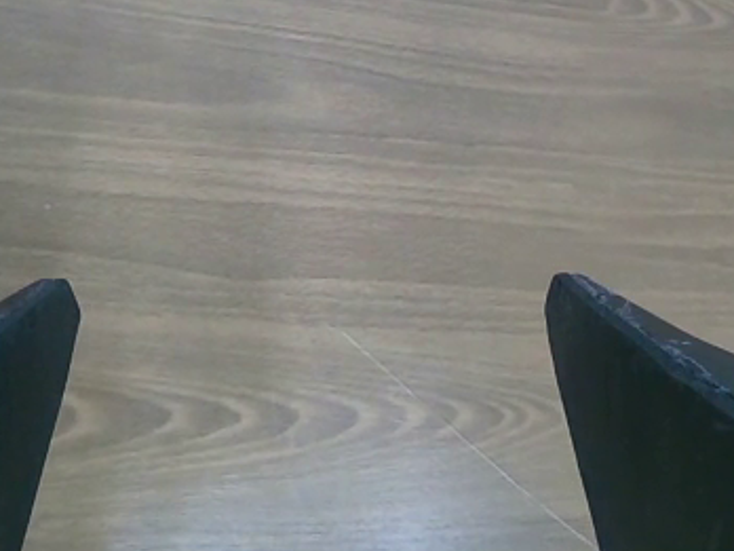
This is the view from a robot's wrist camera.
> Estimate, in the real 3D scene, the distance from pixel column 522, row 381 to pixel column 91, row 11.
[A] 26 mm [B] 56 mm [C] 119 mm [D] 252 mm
D
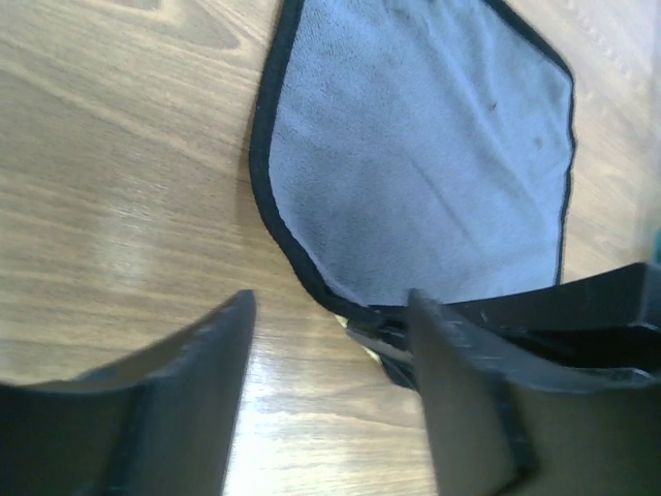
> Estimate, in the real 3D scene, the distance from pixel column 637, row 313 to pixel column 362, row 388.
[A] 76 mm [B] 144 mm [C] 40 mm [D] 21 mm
B
